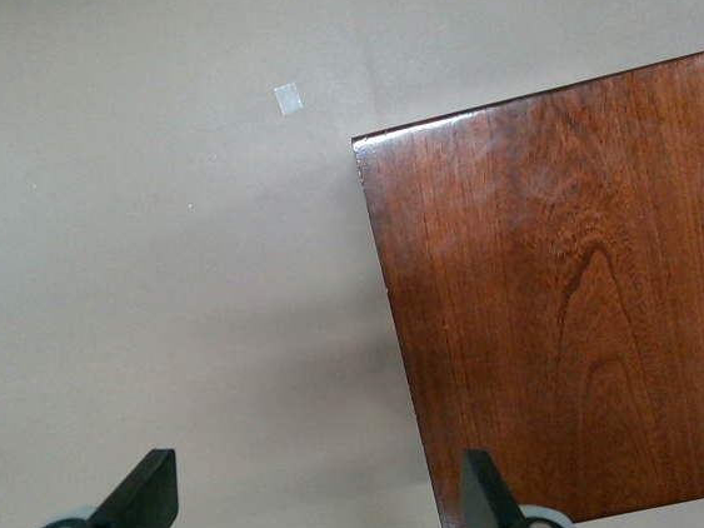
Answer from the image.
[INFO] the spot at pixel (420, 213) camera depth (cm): 35.1
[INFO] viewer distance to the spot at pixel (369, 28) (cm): 52.6
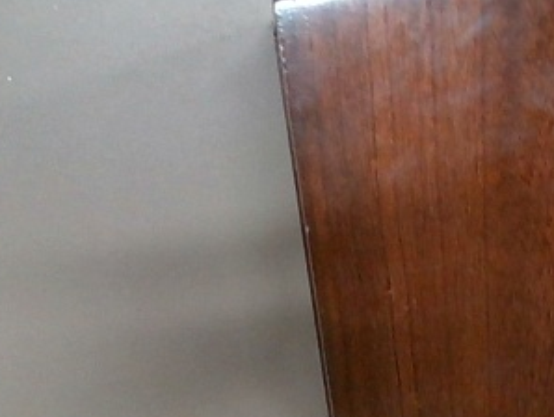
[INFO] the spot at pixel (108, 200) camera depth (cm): 56.0
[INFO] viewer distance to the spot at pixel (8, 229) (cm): 56.2
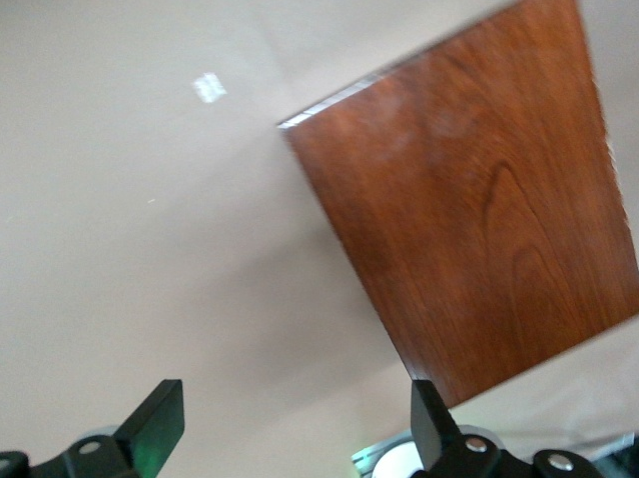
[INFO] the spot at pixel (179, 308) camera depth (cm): 56.8
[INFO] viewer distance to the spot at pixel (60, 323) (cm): 55.6
